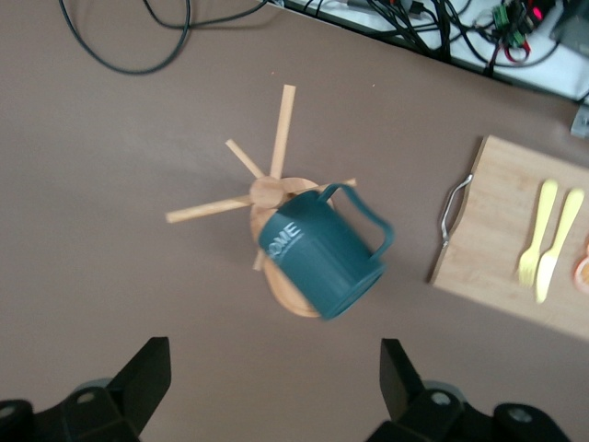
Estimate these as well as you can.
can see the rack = Y.
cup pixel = 318,262
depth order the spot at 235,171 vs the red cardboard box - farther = Not found.
